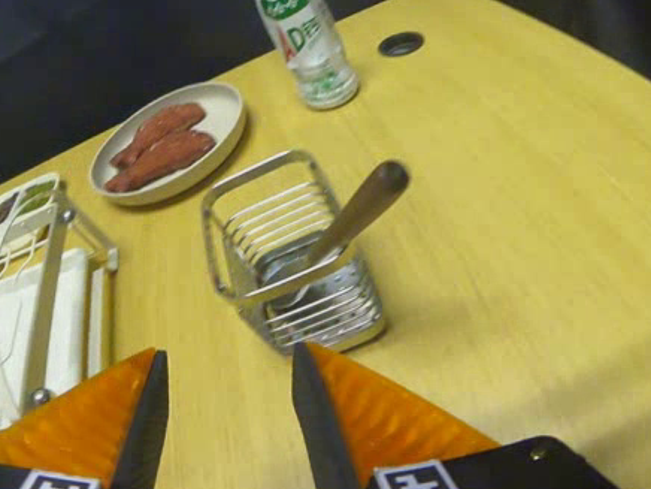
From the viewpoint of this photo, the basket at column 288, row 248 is 0.33 metres away.
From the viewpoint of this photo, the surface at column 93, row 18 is 0.57 metres away.
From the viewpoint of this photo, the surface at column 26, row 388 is 0.23 metres away.
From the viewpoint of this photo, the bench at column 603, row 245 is 0.27 metres away.
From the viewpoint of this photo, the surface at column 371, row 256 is 0.33 metres away.
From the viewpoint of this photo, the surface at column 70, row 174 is 0.59 metres away.
